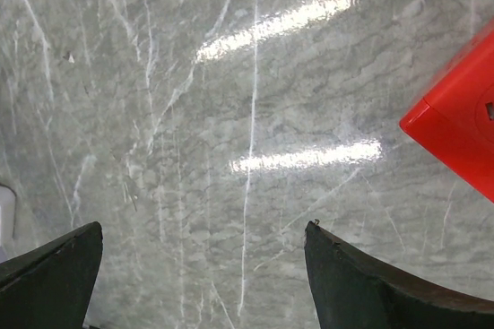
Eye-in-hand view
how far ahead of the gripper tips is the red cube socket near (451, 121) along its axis 0.037 m
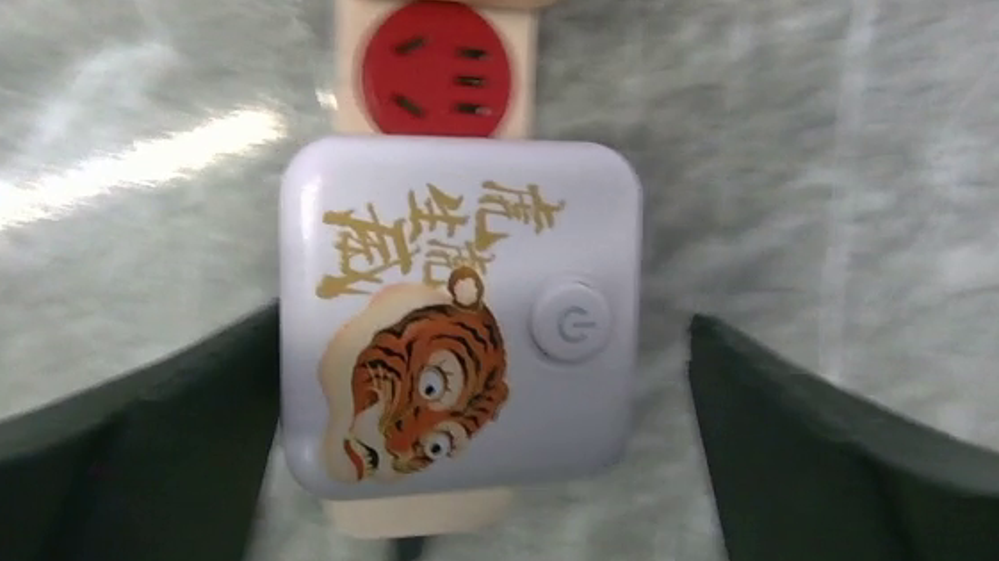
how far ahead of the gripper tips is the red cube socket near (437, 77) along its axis 0.050 m
